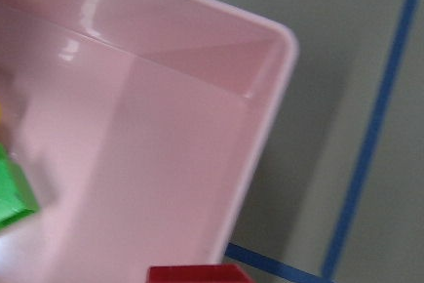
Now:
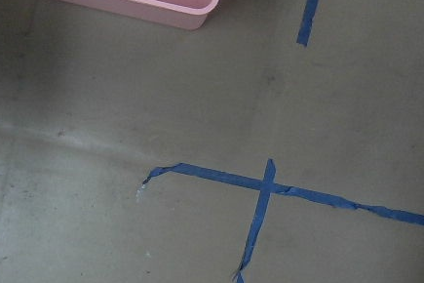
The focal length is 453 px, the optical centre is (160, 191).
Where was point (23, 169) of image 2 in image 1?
out of view
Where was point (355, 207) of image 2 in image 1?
out of view
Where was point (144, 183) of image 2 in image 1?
out of view
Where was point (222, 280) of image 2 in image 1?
out of view
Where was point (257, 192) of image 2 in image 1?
out of view
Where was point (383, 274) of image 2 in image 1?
out of view
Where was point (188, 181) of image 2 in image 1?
out of view
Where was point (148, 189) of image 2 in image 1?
out of view
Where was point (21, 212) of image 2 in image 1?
out of view
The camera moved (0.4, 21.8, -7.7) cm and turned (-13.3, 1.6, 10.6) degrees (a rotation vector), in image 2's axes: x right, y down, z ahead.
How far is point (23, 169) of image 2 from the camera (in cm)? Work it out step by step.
Same point in image 1: out of view, so can't triangulate
Estimated depth ≈ 45.3 cm
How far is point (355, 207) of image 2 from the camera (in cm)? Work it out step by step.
Same point in image 1: out of view, so can't triangulate
Estimated depth ≈ 43.8 cm
